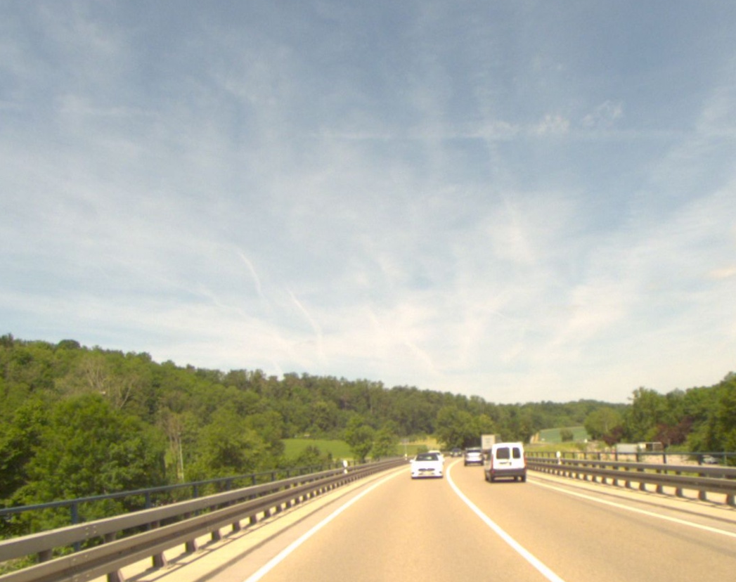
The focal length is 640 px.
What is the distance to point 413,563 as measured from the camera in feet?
29.1

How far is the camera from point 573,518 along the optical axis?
13525mm

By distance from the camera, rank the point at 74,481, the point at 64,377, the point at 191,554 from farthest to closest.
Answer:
1. the point at 64,377
2. the point at 74,481
3. the point at 191,554

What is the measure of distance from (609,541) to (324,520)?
7.50 metres

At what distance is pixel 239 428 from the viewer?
68.7 m

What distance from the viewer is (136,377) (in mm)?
71725

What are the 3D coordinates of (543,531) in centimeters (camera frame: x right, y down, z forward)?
(343, 459, 1170)

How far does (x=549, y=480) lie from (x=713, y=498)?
15.4 metres

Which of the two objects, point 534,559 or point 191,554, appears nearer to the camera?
point 534,559

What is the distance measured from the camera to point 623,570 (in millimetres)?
7761

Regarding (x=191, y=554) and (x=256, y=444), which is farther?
(x=256, y=444)

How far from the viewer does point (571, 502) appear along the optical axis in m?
17.5

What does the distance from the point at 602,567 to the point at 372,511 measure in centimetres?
971

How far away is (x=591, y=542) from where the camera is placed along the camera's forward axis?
33.6 feet

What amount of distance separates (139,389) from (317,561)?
67.0m

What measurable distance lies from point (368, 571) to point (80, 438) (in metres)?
42.4

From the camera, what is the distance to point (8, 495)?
2435 inches

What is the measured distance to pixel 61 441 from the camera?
4582 cm

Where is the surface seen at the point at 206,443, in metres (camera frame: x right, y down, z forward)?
(-17.51, 16.21, 68.17)

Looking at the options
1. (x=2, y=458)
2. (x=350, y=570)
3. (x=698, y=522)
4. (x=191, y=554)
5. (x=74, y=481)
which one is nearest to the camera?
(x=350, y=570)

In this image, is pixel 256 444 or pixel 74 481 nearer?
pixel 74 481

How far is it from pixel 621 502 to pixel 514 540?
7.69 metres

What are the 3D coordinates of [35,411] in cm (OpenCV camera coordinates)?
(-3477, 1242, 6742)
